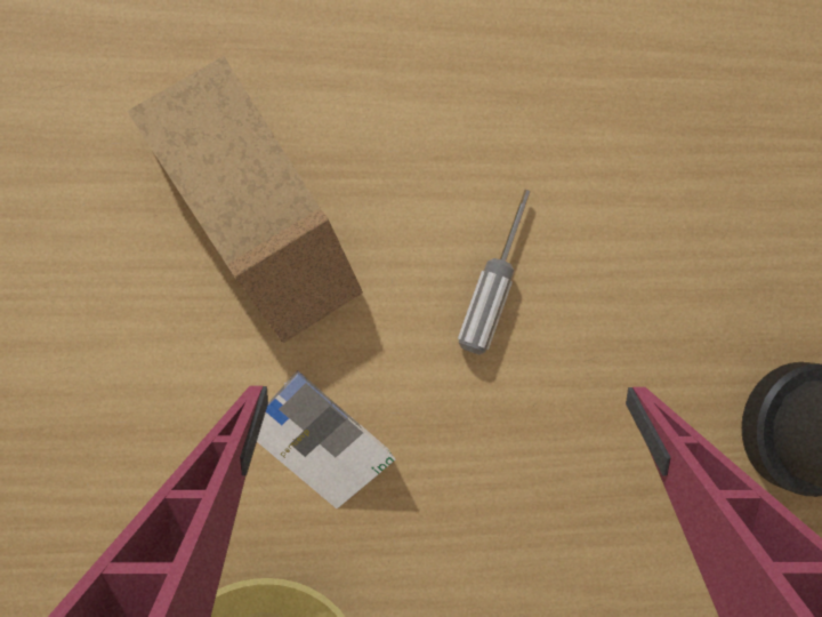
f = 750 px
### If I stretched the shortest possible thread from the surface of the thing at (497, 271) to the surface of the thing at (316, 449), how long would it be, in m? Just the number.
0.077

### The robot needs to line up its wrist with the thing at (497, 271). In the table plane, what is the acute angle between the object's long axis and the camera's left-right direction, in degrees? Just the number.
70

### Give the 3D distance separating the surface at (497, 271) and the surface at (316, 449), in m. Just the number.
0.155

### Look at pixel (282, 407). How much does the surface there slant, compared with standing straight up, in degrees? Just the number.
57

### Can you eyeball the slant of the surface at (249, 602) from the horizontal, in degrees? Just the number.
44

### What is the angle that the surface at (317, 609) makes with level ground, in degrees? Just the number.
51

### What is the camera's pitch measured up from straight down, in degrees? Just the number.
10

